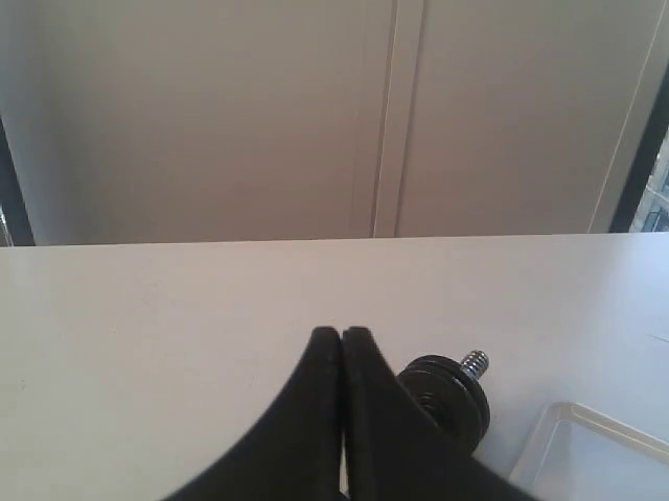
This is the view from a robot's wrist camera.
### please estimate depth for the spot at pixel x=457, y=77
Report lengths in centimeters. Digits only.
104.6

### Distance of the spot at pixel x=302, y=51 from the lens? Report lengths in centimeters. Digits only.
98.4

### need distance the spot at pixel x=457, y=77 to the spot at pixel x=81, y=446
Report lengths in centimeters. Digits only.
89.9

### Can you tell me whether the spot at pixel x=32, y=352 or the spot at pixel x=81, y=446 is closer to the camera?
spot at pixel x=81, y=446

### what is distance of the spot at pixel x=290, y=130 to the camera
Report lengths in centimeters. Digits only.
105.4

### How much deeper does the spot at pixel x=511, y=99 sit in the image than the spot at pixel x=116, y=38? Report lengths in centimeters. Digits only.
15.1

